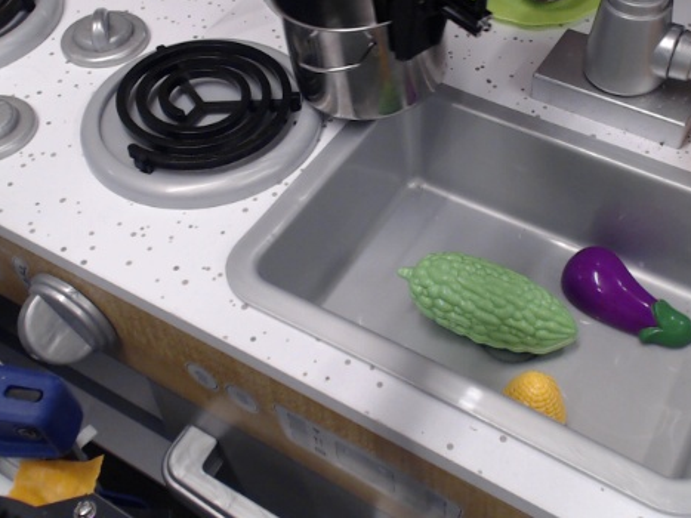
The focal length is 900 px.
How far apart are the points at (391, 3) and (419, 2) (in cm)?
3.4
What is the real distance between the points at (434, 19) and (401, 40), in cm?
2.1
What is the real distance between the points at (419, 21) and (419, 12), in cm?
0.5
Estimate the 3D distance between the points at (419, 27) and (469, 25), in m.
0.030
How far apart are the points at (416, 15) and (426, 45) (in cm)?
3.7
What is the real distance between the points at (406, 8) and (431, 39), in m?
0.037
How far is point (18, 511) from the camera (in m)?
0.264
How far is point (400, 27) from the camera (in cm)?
44.7
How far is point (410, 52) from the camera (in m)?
0.454
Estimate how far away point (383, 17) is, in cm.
45.9
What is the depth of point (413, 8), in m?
0.429
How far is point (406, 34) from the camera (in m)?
0.446
